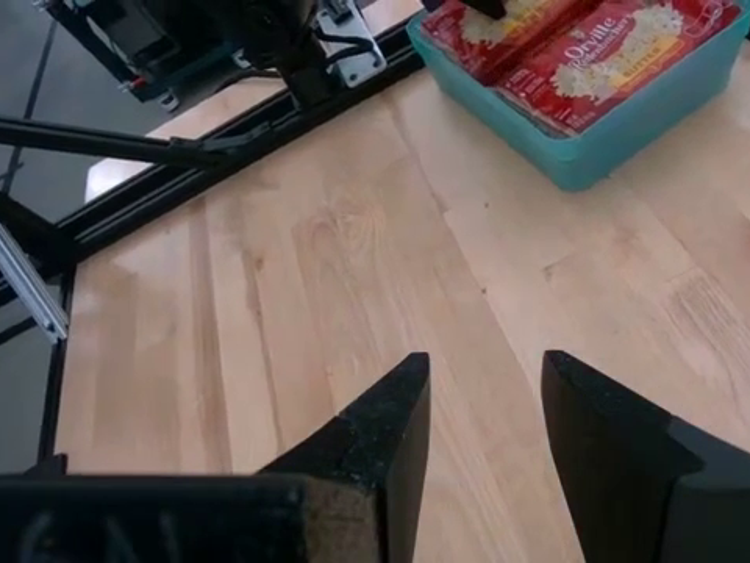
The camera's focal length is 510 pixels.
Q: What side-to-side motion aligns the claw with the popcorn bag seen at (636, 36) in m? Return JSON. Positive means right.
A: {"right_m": 0.149}
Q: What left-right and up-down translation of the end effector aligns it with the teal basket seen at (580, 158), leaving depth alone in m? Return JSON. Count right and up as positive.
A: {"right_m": 0.098, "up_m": 0.011}
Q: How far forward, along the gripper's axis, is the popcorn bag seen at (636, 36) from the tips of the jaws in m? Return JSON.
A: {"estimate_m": 0.344}
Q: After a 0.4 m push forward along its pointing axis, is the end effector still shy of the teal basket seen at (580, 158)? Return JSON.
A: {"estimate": false}
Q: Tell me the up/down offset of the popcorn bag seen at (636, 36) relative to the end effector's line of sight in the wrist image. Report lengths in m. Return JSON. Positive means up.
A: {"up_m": 0.099}
